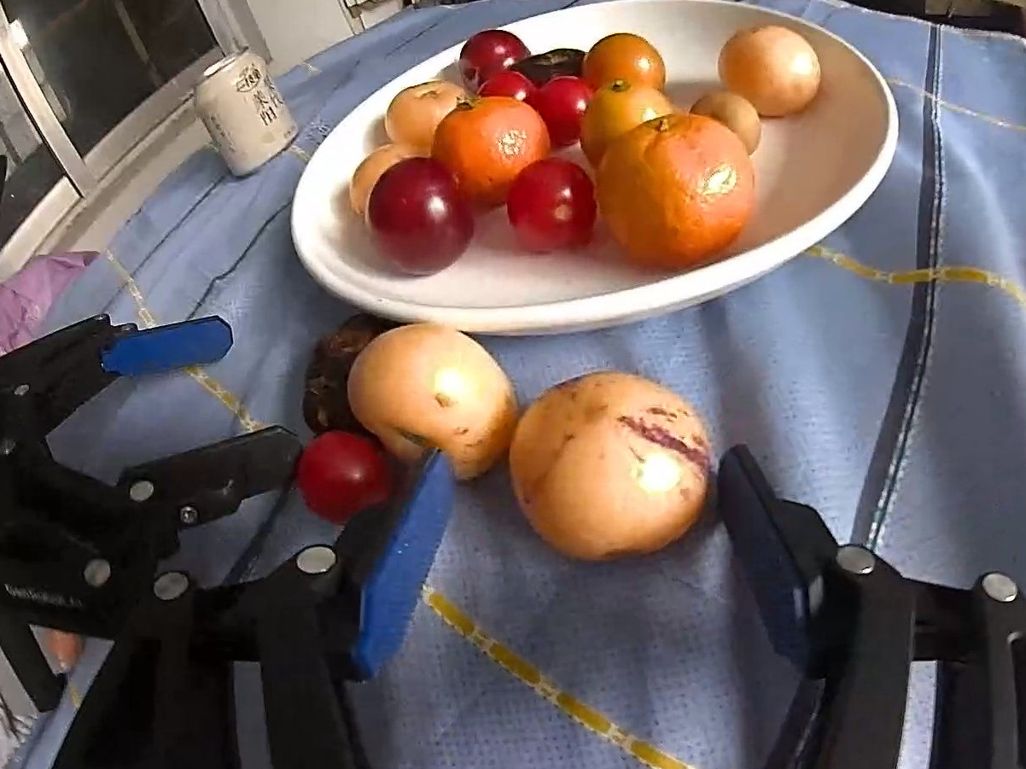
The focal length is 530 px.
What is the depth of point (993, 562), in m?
0.09
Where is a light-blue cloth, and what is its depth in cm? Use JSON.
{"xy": [901, 390], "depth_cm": 12.8}
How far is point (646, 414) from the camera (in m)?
0.11
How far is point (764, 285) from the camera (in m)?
0.16
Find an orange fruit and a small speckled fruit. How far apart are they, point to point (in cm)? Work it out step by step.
Orange fruit: at (674, 182), depth ≈ 13.6 cm
Small speckled fruit: at (608, 451), depth ≈ 10.1 cm
Gap in the image plane ≈ 6.6 cm
Depth gap = 13.6 − 10.1 = 3.5 cm
Distance = √(gap in the image plane² + depth gap²) = √(6.6² + 3.5²) = 7.5 cm
